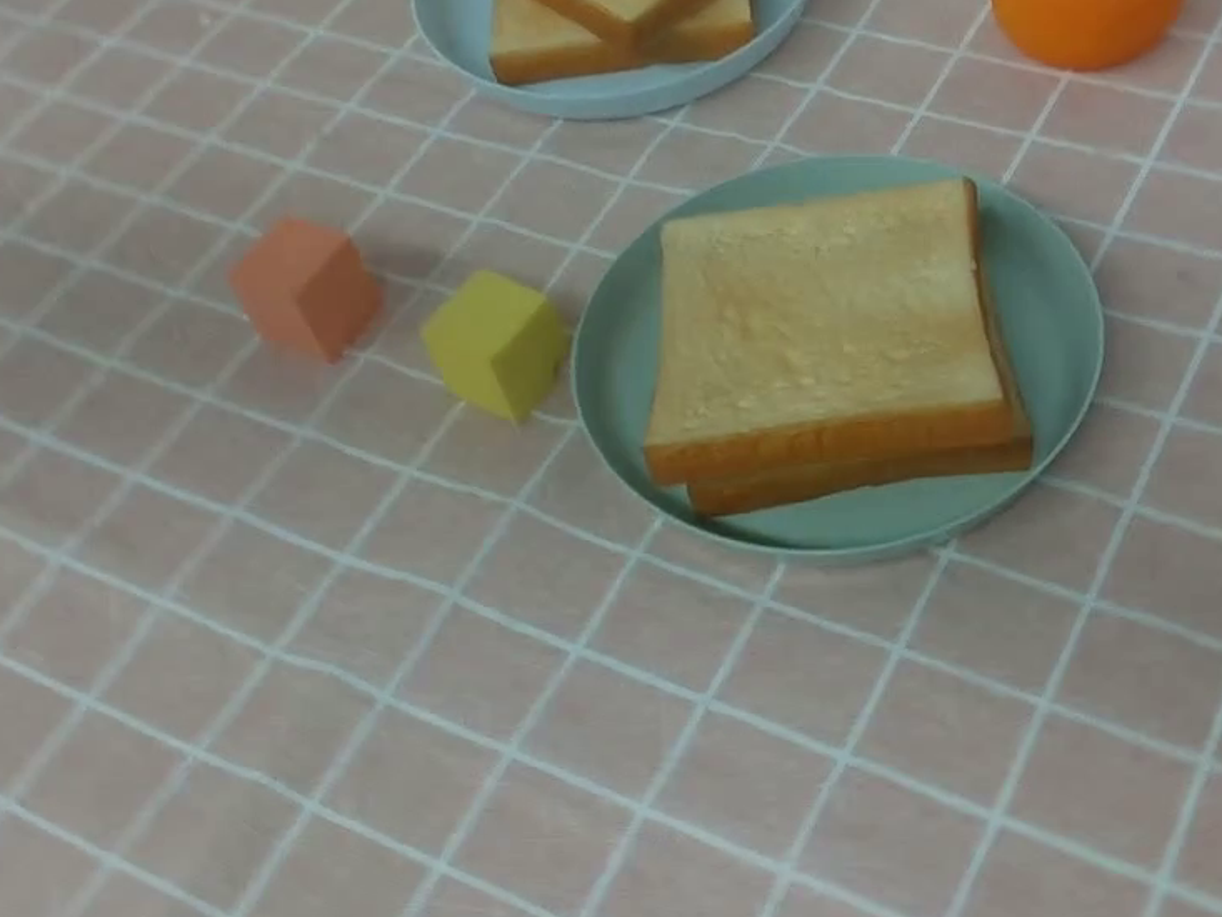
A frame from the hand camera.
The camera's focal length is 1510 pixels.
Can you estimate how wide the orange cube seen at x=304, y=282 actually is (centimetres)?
About 4.9 cm.
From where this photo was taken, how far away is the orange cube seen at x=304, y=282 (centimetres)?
The camera is 55.7 cm from the orange cube seen at x=304, y=282.
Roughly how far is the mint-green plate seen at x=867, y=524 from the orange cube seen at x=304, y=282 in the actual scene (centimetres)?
Roughly 22.9 cm in a straight line.
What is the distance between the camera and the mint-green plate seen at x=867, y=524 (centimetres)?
Depth: 49.9 cm.
